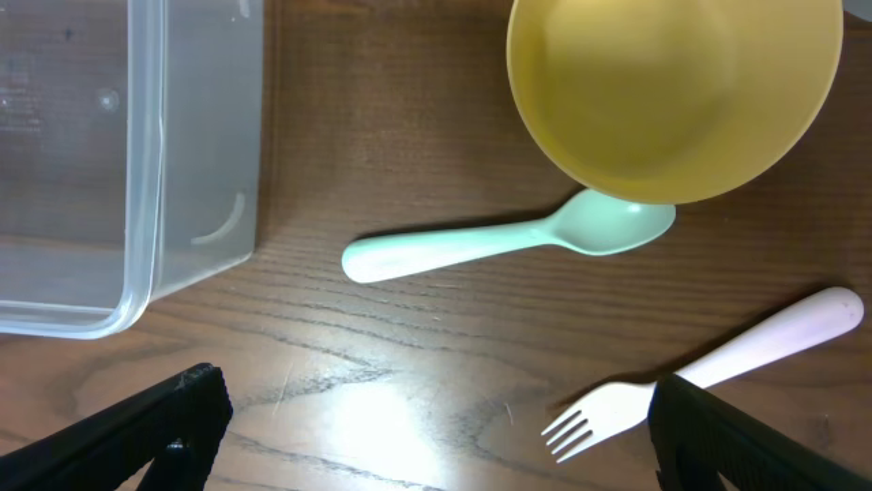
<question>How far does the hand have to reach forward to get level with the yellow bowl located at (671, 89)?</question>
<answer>14.6 centimeters.</answer>
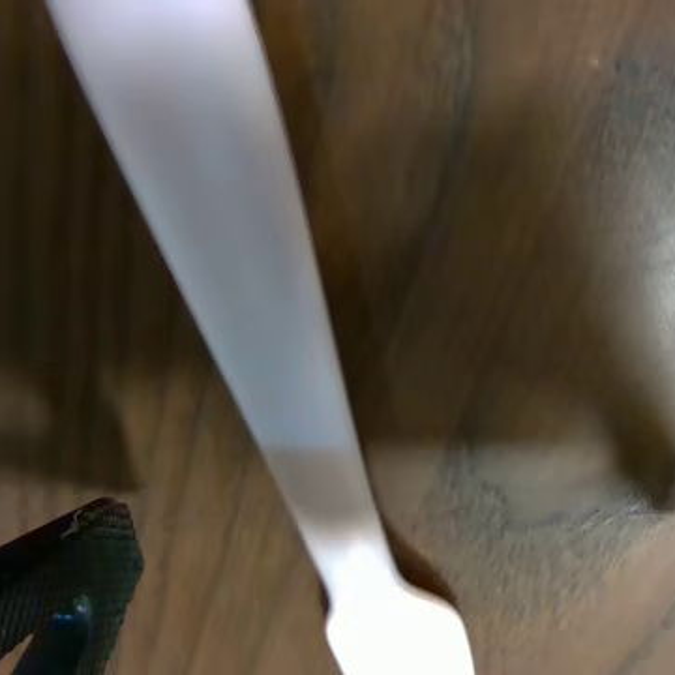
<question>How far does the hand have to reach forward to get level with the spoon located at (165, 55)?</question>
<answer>0.8 centimeters.</answer>
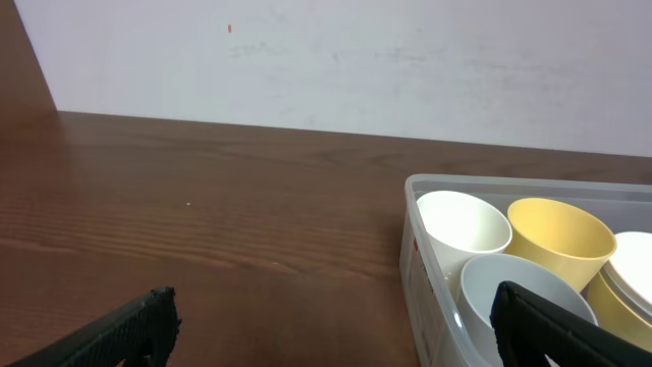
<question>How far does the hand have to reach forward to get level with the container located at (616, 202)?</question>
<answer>19.8 centimeters.</answer>
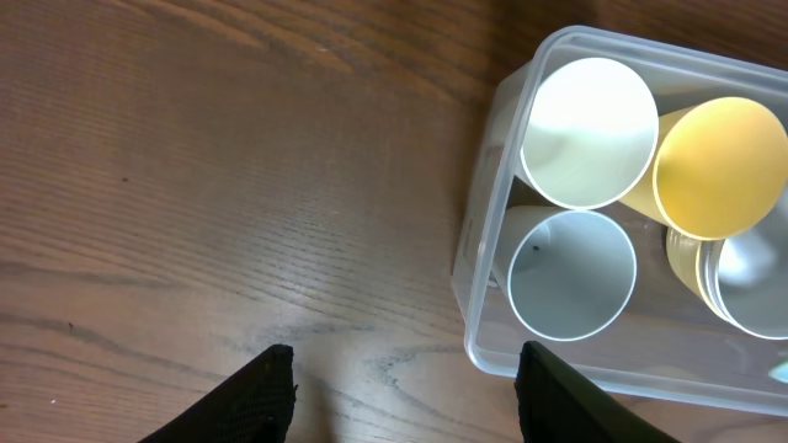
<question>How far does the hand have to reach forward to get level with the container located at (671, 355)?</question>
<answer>18.8 centimeters.</answer>
